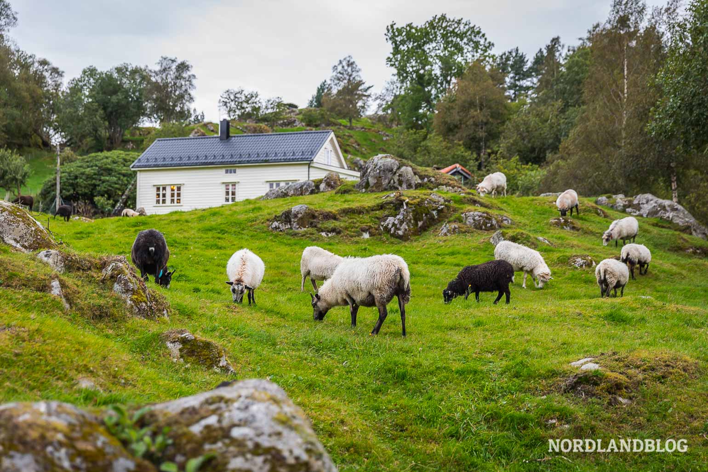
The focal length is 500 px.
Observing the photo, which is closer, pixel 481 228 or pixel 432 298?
pixel 432 298

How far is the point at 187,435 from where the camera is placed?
287 centimetres

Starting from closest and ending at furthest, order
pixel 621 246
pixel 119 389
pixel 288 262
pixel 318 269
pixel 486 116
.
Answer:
pixel 119 389, pixel 318 269, pixel 288 262, pixel 621 246, pixel 486 116

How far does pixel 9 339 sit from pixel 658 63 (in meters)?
48.3

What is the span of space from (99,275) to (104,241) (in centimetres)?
1638

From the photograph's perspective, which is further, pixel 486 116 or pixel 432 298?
pixel 486 116

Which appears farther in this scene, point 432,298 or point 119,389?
point 432,298

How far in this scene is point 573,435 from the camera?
7426 millimetres

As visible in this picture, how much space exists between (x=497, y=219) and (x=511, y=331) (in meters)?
16.5

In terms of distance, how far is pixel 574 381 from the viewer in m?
8.62

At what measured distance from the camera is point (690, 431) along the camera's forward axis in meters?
7.34

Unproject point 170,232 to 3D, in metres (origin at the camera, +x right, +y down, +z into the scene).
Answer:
(-9.91, -0.17, 26.81)

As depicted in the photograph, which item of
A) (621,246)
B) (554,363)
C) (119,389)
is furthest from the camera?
(621,246)

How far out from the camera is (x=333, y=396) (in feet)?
26.4

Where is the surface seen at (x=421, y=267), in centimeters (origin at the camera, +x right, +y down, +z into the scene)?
(305, 143, 2233)

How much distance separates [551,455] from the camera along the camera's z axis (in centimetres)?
707

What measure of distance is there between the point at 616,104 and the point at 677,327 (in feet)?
128

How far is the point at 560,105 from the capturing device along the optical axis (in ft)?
212

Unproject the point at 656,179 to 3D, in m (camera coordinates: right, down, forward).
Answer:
(25.40, -4.71, 41.75)

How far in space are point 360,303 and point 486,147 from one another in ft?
192

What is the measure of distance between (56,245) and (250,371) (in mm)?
5301

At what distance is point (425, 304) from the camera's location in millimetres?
16562

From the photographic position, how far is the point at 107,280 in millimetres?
8844
